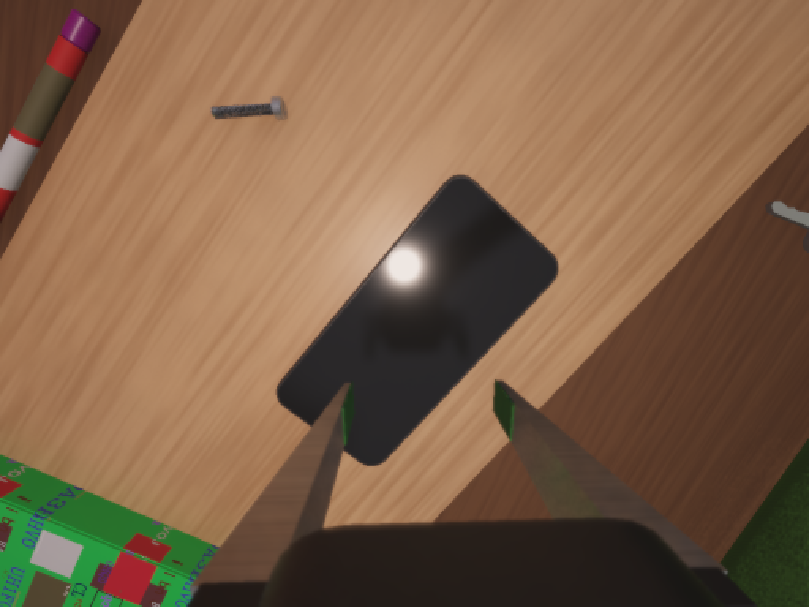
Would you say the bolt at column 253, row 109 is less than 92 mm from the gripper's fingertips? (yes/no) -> no
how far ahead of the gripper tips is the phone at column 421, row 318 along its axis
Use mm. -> The phone at column 421, row 318: 32 mm.
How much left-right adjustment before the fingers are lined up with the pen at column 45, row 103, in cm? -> Approximately 17.8 cm to the left.
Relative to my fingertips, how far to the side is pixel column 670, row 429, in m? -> About 0.156 m to the right.
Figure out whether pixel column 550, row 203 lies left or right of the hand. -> Right, judging by the image.
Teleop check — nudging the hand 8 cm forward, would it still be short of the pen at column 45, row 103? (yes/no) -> no
